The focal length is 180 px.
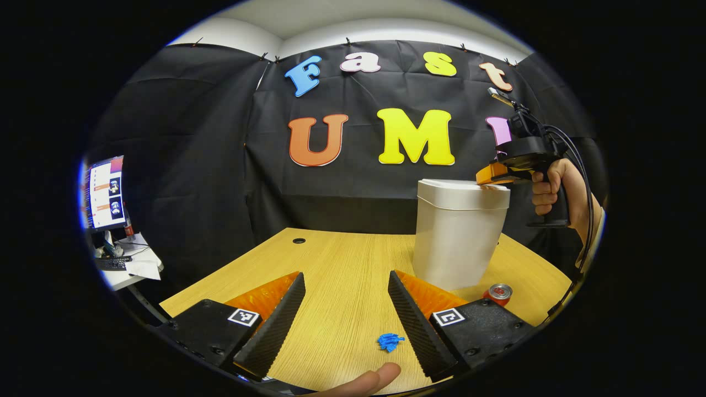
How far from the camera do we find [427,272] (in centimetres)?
34.5

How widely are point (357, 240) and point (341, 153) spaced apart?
0.462m

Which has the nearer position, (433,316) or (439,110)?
(433,316)

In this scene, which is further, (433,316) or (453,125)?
(453,125)

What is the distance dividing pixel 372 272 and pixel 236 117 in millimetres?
1167

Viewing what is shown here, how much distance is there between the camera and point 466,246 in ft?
0.998

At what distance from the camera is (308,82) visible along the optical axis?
0.799m

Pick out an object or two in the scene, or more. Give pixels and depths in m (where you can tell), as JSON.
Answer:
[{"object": "blue crumpled paper", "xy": [390, 341]}, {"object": "pop can", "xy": [498, 293]}, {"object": "garbage bin", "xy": [458, 242], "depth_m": 0.305}]

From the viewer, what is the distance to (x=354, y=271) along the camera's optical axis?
46.3 centimetres

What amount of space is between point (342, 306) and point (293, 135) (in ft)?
2.952

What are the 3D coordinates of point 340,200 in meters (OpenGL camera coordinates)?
(-0.056, 0.014, -0.829)

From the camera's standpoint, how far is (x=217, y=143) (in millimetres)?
712

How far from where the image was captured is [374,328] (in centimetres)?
24.9

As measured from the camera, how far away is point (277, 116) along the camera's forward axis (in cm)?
84.1

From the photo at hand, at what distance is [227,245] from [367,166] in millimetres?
916

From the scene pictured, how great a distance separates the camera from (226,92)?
0.660 metres

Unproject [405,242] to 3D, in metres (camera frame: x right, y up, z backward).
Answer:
(0.205, -0.177, -0.649)
